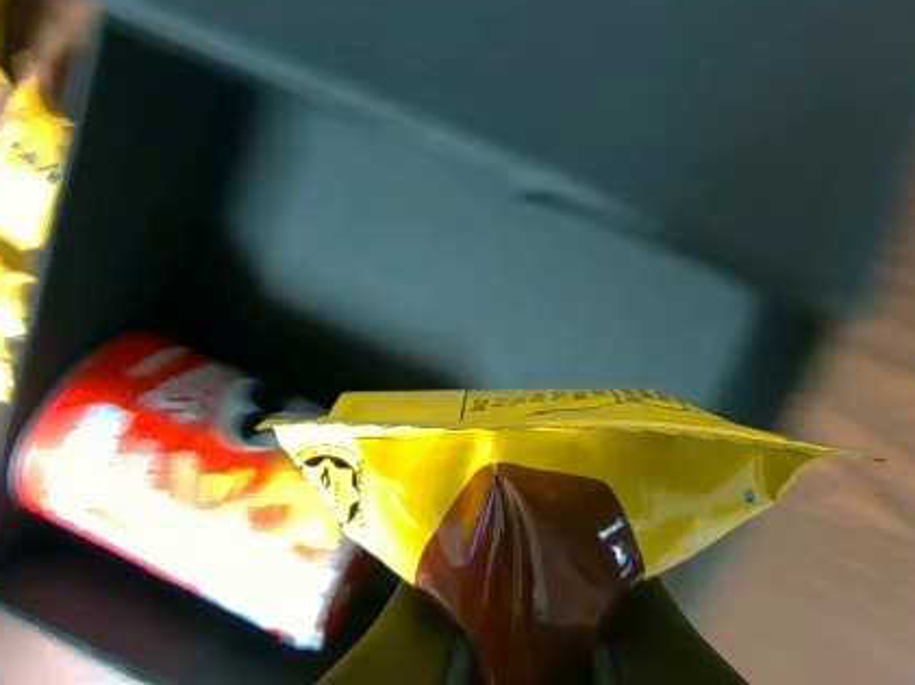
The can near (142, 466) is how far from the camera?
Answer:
Approx. 21.2 cm.
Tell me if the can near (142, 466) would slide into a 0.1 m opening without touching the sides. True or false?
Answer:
True.
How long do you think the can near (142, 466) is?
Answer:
Approx. 10.3 cm.
